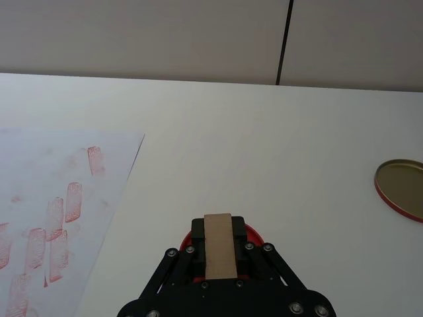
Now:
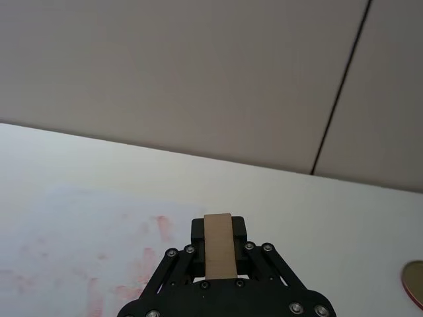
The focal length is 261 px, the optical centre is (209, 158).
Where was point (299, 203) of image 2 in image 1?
[260, 115]
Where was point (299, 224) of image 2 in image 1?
[259, 138]
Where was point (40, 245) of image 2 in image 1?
out of view
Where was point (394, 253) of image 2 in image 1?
[368, 156]
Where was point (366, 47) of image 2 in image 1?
out of view
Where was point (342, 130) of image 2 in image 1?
[305, 18]
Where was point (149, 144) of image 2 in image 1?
[82, 72]
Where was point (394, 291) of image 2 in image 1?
[365, 196]
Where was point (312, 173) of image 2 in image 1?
[277, 83]
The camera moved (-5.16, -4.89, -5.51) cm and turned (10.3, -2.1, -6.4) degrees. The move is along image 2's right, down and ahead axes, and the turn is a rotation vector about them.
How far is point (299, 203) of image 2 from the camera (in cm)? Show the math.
Same point in image 1: (260, 115)
Lens distortion: small
Corrected for the turn = (260, 115) rotated by (-10.3, 2.1, 6.4) degrees = (271, 169)
Disparity in y = 169 - 203 = -34 px
Pixels from centre = 169 - 158 = 11 px
Depth = (focal length × move down - pixels from centre × move ahead) / disparity = (261 × (-4.89) - 11 × (-5.51)) / (-34) = (-1276.29 - (-60.61)) / (-34) = -1215.68 / (-34) = 35.8 cm
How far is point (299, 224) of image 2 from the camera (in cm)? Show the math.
Same point in image 1: (259, 138)
Lens distortion: small
Corrected for the turn = (259, 138) rotated by (-10.3, 2.1, 6.4) degrees = (269, 191)
Disparity in y = 191 - 224 = -33 px
Pixels from centre = 191 - 158 = 33 px
Depth = (focal length × move down - pixels from centre × move ahead) / disparity = (261 × (-4.89) - 33 × (-5.51)) / (-33) = (-1276.29 - (-181.83)) / (-33) = -1094.46 / (-33) = 33.2 cm
